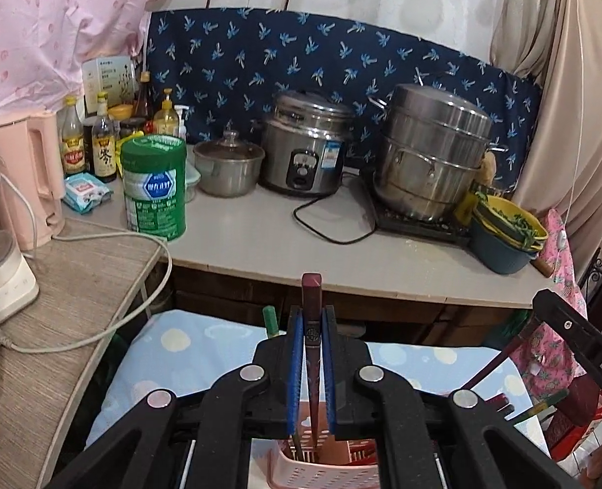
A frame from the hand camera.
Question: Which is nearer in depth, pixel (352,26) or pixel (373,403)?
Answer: pixel (373,403)

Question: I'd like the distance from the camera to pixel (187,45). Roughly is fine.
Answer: approx. 818 mm

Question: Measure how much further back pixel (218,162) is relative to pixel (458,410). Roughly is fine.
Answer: approx. 637 mm

